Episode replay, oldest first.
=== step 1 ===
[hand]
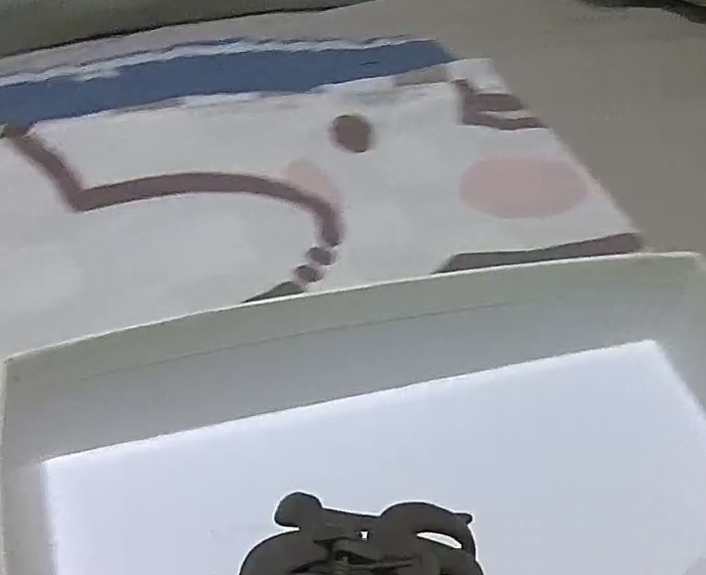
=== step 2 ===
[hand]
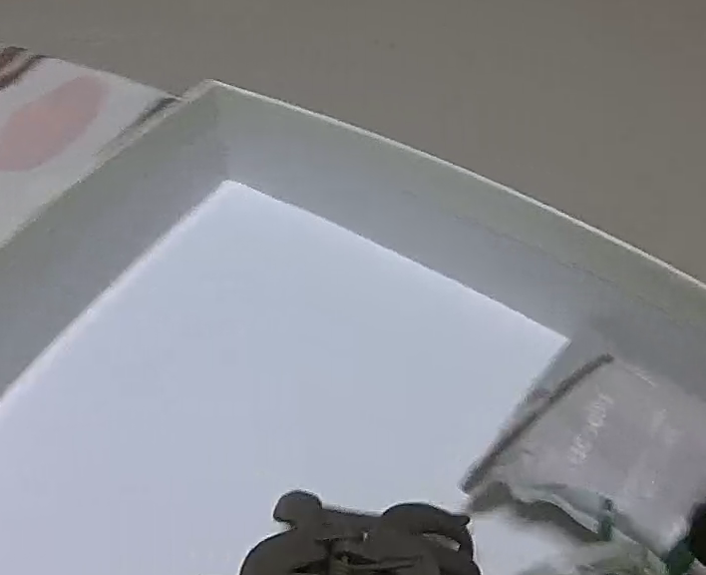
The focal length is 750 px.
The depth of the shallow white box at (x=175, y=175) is 29.4 cm.
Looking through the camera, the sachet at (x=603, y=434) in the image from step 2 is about 21.1 cm away.
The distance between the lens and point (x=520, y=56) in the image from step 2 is 42.6 cm.
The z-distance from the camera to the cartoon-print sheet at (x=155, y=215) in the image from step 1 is 33.4 cm.
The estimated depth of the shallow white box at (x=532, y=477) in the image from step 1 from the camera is 25.9 cm.
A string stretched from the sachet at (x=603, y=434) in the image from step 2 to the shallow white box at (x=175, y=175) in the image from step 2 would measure 18.9 cm.
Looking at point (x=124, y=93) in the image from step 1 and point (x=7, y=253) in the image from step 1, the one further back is point (x=124, y=93) in the image from step 1.
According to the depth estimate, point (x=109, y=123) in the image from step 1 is 35.8 cm from the camera.
